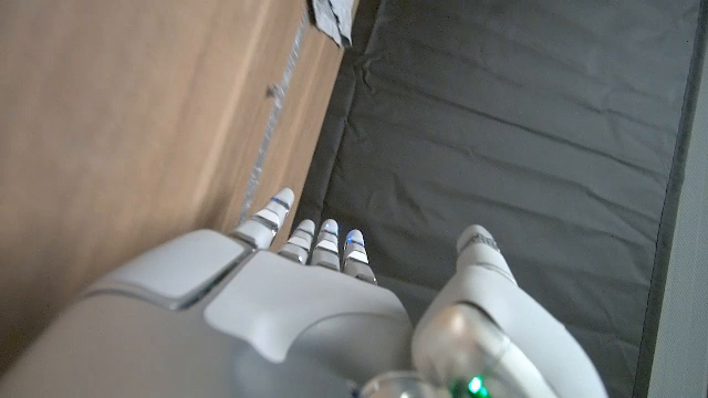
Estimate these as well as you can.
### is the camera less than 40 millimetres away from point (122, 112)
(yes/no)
No

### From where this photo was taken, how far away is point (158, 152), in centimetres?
11.3 centimetres

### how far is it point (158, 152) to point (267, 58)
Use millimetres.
119 millimetres

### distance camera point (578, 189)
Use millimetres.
537 millimetres

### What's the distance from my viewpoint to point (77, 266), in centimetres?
9.1 centimetres

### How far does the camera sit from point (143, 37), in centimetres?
9.1 centimetres

